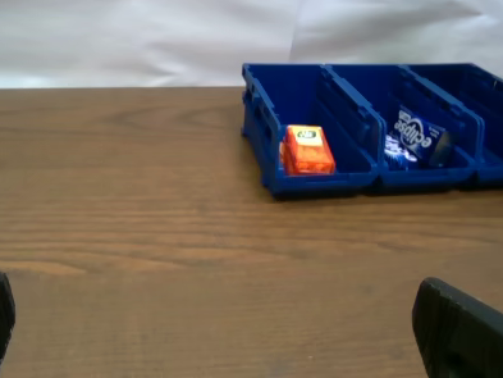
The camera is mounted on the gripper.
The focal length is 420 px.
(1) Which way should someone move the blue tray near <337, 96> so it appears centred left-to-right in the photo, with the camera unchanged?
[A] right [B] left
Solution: B
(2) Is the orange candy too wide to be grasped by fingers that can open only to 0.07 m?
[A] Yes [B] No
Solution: B
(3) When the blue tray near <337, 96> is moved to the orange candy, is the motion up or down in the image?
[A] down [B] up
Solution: A
